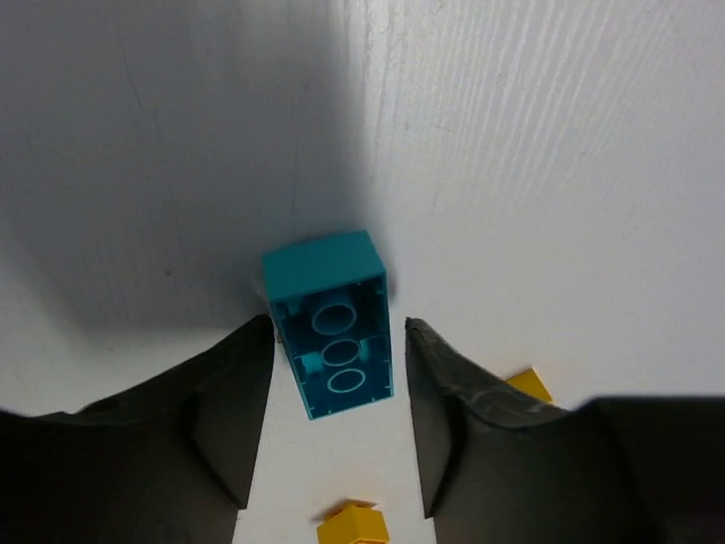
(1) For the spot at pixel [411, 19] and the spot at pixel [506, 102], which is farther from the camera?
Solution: The spot at pixel [506, 102] is the farther one.
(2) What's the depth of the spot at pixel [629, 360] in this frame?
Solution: About 24.8 cm from the camera.
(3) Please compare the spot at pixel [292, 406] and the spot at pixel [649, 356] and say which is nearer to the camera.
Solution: The nearer one is the spot at pixel [292, 406].
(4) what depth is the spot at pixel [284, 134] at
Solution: That's 10.9 cm.
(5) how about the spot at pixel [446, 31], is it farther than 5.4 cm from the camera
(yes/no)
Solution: yes
